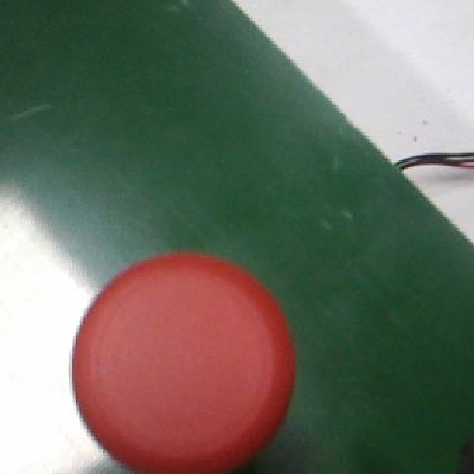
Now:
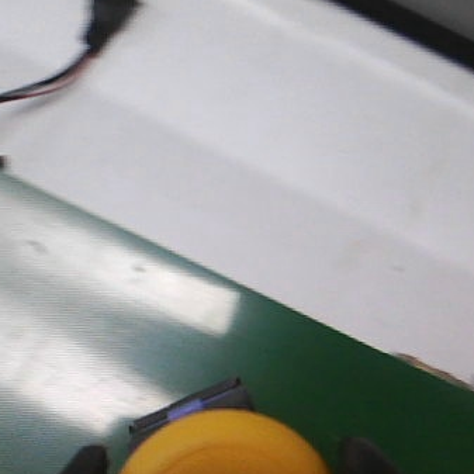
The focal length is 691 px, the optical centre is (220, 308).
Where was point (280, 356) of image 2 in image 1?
out of view
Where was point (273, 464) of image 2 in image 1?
moved
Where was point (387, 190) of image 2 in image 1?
out of view
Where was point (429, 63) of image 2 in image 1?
out of view
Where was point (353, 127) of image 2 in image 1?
out of view
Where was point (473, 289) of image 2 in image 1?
out of view
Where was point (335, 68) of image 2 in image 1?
out of view
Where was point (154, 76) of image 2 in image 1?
out of view
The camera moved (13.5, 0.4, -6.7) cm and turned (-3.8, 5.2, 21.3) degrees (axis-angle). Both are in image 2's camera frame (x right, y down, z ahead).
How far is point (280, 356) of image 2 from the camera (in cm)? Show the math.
Same point in image 1: out of view, so can't triangulate
Estimated depth ≈ 27.0 cm
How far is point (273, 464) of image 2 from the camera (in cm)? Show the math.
Same point in image 1: it moved, so can't triangulate
Estimated depth ≈ 10.3 cm
